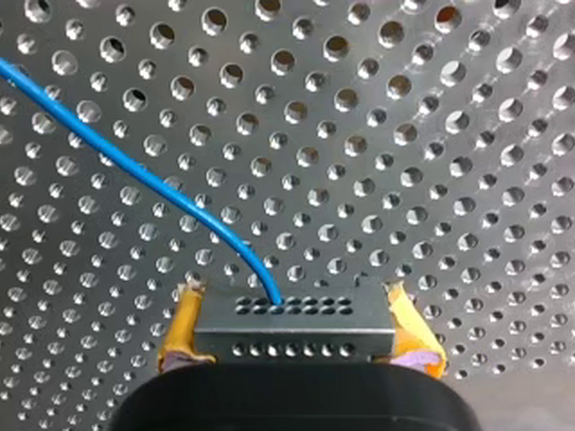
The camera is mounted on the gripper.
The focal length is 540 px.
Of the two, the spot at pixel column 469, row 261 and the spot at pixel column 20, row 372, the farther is the spot at pixel column 20, row 372.
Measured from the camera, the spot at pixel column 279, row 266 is ten inches away.
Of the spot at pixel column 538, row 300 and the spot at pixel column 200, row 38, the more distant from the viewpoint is the spot at pixel column 538, row 300.
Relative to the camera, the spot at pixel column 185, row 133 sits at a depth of nine inches.
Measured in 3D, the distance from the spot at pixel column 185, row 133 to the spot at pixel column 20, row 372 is seven inches.
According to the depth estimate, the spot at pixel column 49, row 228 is ten inches from the camera.
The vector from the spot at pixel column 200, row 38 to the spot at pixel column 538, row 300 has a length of eight inches.
